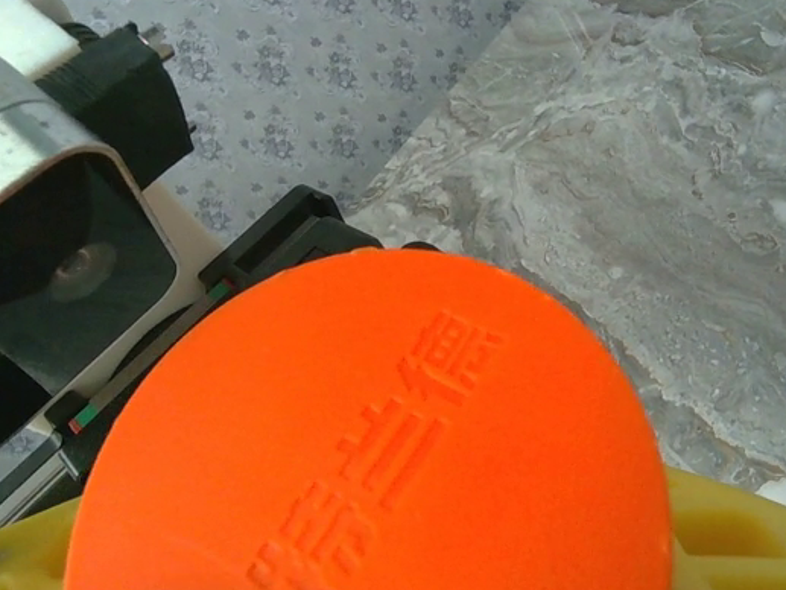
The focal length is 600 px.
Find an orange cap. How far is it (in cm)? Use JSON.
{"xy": [389, 438], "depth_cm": 5.6}
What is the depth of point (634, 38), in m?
0.576
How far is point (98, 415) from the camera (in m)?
0.109
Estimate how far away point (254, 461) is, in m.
0.054
